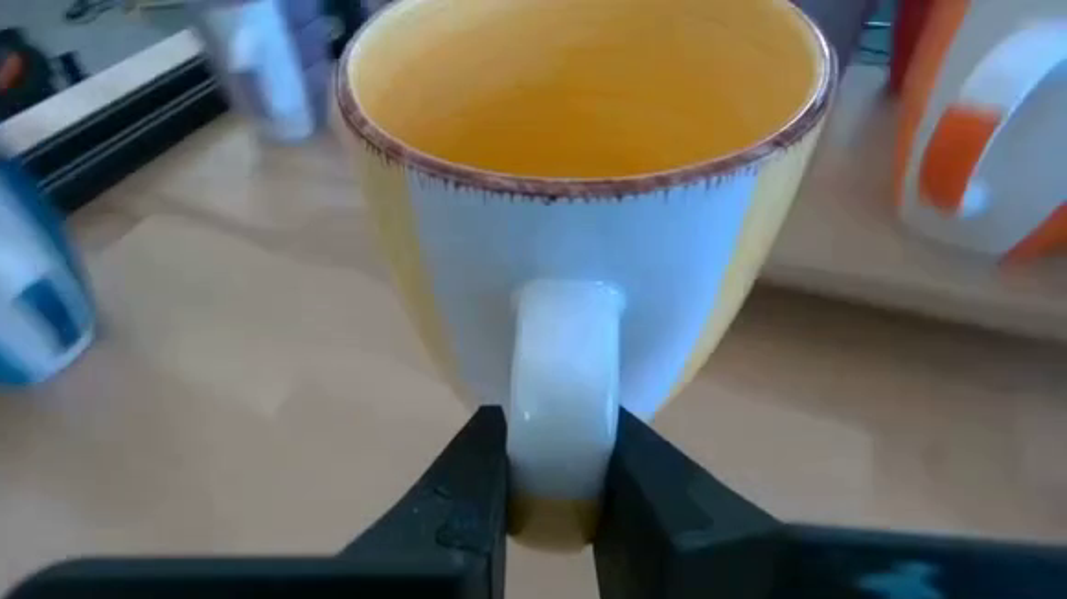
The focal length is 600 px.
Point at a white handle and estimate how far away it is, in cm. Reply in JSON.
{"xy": [562, 412], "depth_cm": 8.6}
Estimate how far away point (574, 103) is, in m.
0.147
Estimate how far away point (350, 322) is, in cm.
30.9
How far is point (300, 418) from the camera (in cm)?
26.9
